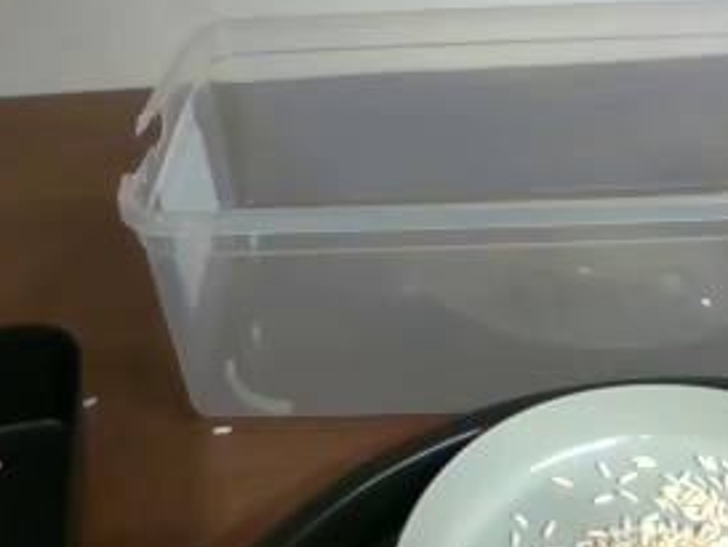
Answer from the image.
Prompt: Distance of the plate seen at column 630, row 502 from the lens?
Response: ~29.0 centimeters

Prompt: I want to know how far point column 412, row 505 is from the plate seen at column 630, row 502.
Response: ~7.2 centimeters

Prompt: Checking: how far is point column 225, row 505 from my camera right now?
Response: ~30.6 centimeters

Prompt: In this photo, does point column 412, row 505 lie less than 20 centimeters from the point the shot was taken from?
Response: No

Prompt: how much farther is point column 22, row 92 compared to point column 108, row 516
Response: ~30.4 centimeters

